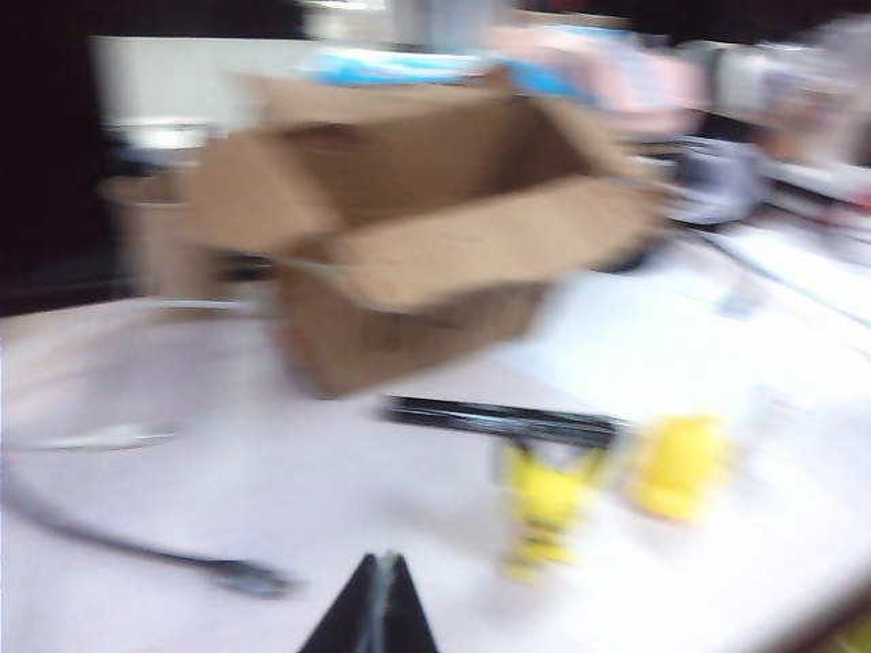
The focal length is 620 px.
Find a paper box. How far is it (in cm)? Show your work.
Pixel: (413, 204)
Edge pixels: (330, 87), (519, 332)
Apparent span = √((519 − 330)² + (332 − 87)²) = 309 px
True span ≈ 20.9 cm
Depth = focal length × true span ÷ apparent span = 620 × 20.9 ÷ 309 = 41.9 cm
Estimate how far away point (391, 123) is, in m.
0.386
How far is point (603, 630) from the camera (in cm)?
25.7
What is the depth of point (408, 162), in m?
0.410
